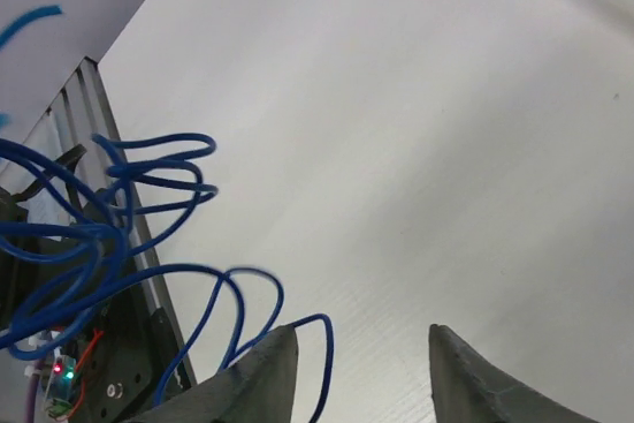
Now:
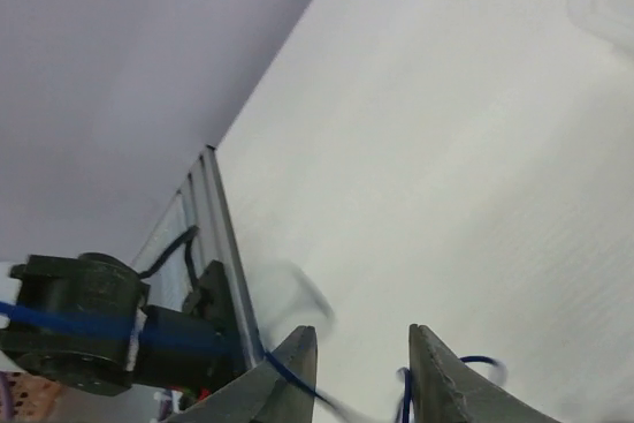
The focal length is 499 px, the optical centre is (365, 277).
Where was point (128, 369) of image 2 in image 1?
[3, 305]
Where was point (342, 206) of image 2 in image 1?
[261, 133]
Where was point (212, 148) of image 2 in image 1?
[93, 61]
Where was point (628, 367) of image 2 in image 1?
[564, 292]
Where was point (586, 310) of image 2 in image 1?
[525, 240]
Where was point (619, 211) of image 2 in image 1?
[559, 146]
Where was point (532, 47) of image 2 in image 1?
out of view
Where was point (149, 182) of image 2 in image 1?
[9, 94]
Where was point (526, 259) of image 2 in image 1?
[466, 191]
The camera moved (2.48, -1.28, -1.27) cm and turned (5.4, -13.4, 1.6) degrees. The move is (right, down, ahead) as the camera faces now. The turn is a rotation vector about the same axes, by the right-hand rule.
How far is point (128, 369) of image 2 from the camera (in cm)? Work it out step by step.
In image 1: (3, 305)
Lens distortion: small
With the camera's turn undone = (3, 305) rotated by (-5.4, 13.4, -1.6) degrees = (157, 354)
Parallax in x = 157 - 128 = 29 px
Pixels from centre = 157 - 365 = -208 px
Depth = (focal length * move right - pixels from centre * move ahead) / parallax = (499 * 2.48 - (-208) * (-1.27)) / 29 = (1237.52 - 264.16) / 29 = 973.36 / 29 = 33.6 cm
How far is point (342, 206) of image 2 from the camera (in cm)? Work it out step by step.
In image 1: (261, 133)
Lens distortion: small
With the camera's turn undone = (261, 133) rotated by (-5.4, 13.4, -1.6) degrees = (377, 187)
Parallax in x = 377 - 342 = 35 px
Pixels from centre = 377 - 365 = 12 px
Depth = (focal length * move right - pixels from centre * move ahead) / parallax = (499 * 2.48 - 12 * (-1.27)) / 35 = (1237.52 - (-15.24)) / 35 = 1252.76 / 35 = 35.8 cm
